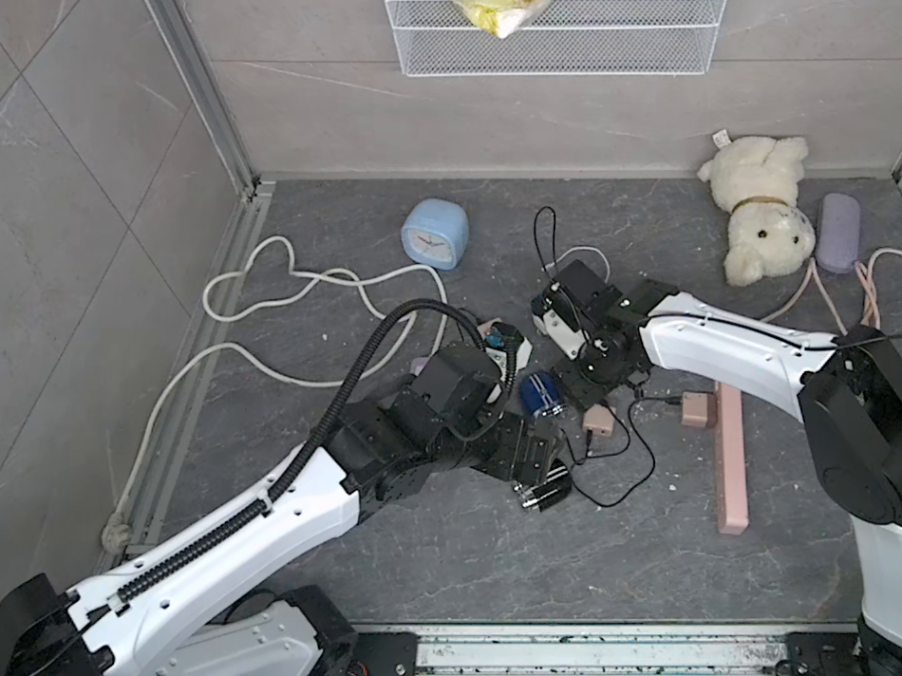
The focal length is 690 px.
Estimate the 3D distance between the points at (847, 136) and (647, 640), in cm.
86.6
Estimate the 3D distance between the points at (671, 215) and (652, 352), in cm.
54.8
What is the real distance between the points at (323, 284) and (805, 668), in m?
0.808
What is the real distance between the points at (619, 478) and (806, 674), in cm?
28.5
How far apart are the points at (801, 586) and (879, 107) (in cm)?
77.3
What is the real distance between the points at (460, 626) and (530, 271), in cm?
50.3
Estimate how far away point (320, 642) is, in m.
0.635
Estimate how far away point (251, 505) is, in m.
0.482
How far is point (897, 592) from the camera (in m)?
0.600
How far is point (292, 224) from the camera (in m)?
1.161
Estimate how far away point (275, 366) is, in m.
0.988
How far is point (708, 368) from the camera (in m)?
0.624
